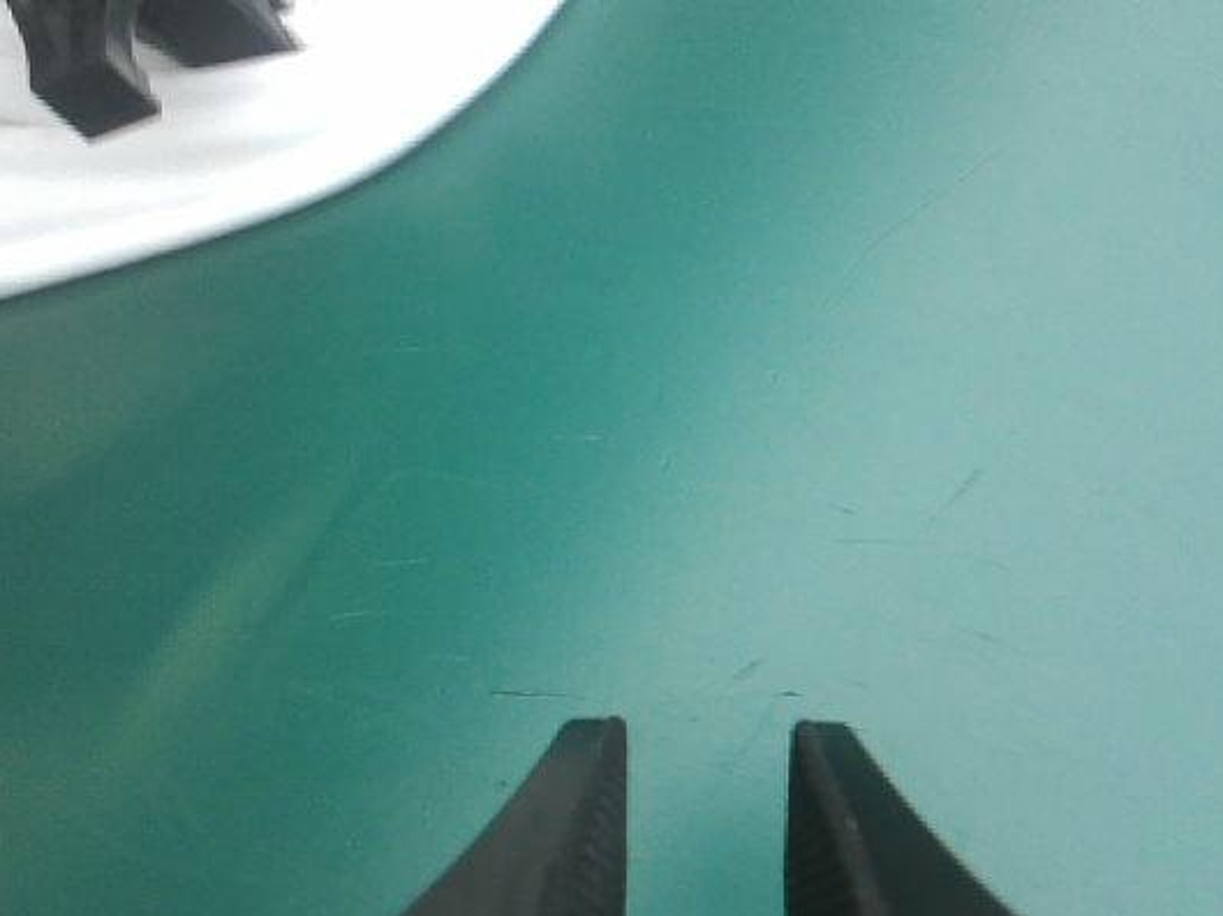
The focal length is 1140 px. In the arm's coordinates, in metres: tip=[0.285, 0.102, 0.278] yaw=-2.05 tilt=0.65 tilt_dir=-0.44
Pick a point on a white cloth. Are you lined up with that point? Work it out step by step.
White cloth: pixel (250, 139)
Going straight down, the gripper lands at: (711, 825)
Gap right in the picture ≈ -0.152 m
Gap up in the picture ≈ 0.212 m
Picture right, in the arm's axes = (cos(yaw), sin(yaw)) = (cos(-2.05), sin(-2.05)) = (-0.461, -0.887)
Picture up, in the arm's axes = (-sin(yaw), cos(yaw)) = (0.887, -0.461)
Move = gap right * picture right + gap up * picture up = -0.152 * (-0.461, -0.887) + 0.212 * (0.887, -0.461) = (0.258, 0.037) m
Goal = tip + move = (0.285, 0.102) + (0.258, 0.037) = (0.543, 0.139) m
Distance to move = sqrt(0.258^2 + 0.037^2) = 0.261 m
Lined up (within 0.02 m)? 0.261 >= 0.02, so no
